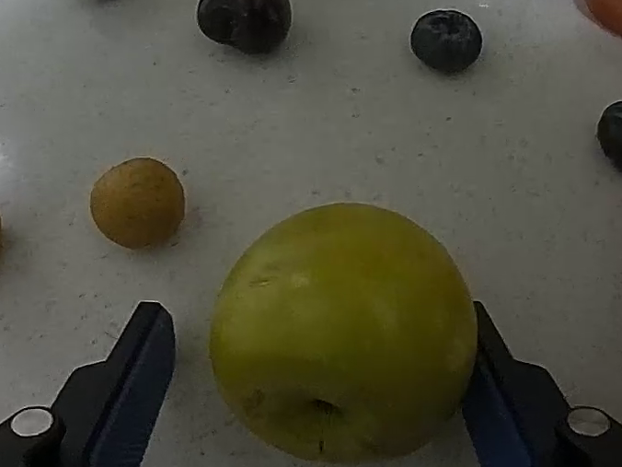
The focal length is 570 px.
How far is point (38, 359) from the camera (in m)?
0.120
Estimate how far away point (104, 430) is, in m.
0.074
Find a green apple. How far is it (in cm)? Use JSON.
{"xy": [342, 321], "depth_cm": 8.5}
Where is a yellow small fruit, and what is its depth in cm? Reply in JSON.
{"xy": [138, 204], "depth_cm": 12.7}
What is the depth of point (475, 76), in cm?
17.3
